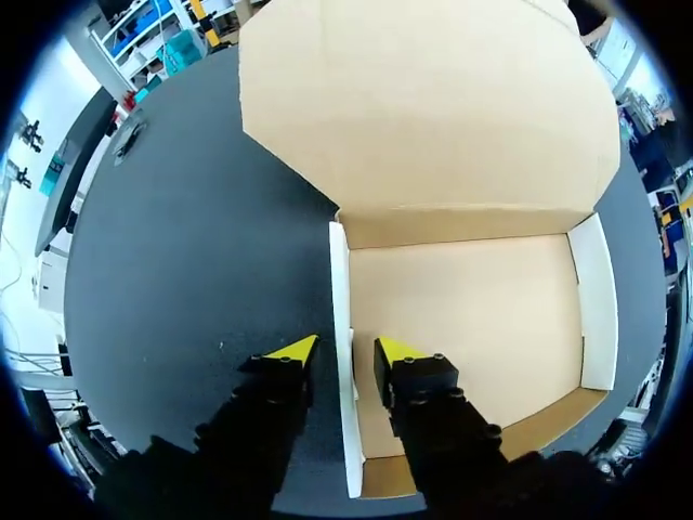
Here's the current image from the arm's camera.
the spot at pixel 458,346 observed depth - 113 millimetres
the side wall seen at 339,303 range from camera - 102 millimetres
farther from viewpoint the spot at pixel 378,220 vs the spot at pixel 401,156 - the spot at pixel 378,220
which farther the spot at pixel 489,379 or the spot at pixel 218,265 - the spot at pixel 218,265
